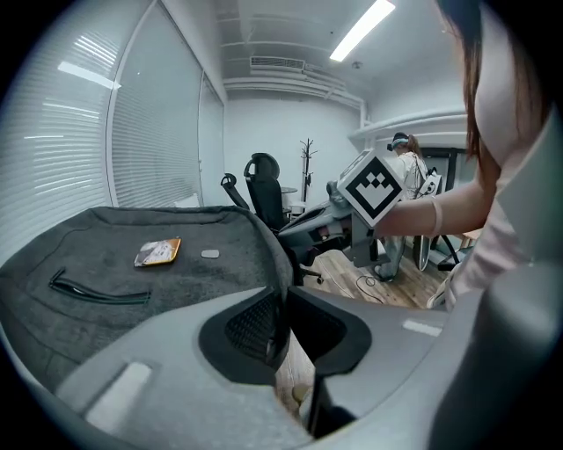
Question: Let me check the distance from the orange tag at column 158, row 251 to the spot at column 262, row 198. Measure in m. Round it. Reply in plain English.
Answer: A straight line from the orange tag at column 158, row 251 to the spot at column 262, row 198 would be 0.7 metres long.

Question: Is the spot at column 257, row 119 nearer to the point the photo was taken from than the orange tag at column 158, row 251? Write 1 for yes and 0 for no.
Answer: 0

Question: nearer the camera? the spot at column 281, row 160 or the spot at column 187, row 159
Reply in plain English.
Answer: Of the spot at column 281, row 160 and the spot at column 187, row 159, the one in front from the camera's view is the spot at column 187, row 159.

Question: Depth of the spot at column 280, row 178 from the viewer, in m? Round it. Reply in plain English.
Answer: In this image, the depth of the spot at column 280, row 178 is roughly 2.7 metres.

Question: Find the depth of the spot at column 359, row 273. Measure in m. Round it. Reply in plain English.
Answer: By my estimate, the spot at column 359, row 273 is 1.4 metres from the camera.

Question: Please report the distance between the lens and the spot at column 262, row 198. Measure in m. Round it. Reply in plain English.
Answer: In this image, the depth of the spot at column 262, row 198 is roughly 0.8 metres.

